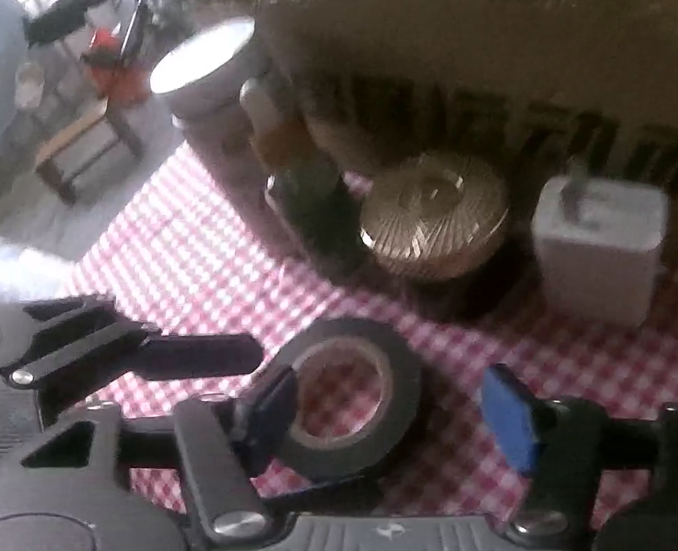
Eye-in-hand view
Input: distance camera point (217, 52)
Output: 18.4 centimeters
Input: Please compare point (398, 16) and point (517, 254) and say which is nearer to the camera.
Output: point (398, 16)
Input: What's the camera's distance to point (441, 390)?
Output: 18.1 centimeters
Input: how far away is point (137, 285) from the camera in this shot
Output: 28.7 centimeters
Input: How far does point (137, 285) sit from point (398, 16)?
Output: 21.0 centimeters
